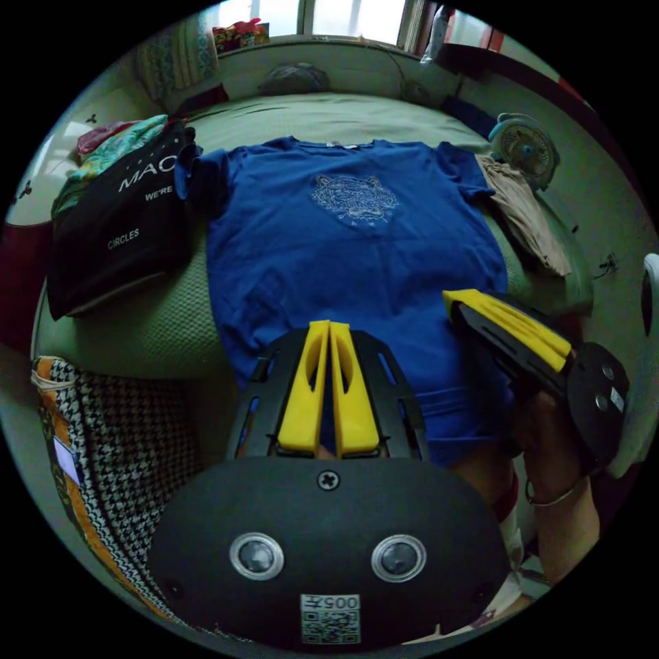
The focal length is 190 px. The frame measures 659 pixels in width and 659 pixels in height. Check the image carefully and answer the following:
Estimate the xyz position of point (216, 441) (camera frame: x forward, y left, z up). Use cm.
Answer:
(71.0, 52.2, -48.4)

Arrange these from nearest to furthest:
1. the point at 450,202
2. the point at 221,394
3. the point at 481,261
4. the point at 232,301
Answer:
the point at 232,301 → the point at 481,261 → the point at 450,202 → the point at 221,394

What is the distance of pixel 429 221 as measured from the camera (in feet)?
0.979

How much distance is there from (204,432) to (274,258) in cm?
87.5

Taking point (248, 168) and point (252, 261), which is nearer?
point (252, 261)

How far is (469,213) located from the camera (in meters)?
0.316

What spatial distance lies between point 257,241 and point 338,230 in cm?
12.6

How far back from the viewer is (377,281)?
258mm

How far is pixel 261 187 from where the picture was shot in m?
0.291

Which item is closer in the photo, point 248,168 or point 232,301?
point 232,301

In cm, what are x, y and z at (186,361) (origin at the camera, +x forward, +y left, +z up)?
(26.9, 24.3, -4.5)

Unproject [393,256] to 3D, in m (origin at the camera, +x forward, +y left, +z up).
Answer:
(0.270, -0.095, 0.119)

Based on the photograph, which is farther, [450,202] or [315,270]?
[450,202]

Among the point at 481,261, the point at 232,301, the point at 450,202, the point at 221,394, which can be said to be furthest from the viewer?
the point at 221,394

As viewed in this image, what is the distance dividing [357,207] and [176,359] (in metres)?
0.405

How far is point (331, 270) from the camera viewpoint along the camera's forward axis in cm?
25.8

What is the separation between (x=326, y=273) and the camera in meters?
0.257

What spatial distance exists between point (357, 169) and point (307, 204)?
0.530 feet

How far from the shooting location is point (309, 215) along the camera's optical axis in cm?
27.9

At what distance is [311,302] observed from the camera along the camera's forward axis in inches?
9.77

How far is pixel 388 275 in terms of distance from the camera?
0.852 ft

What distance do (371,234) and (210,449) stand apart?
1.016m

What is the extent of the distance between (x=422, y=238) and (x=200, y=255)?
0.378m
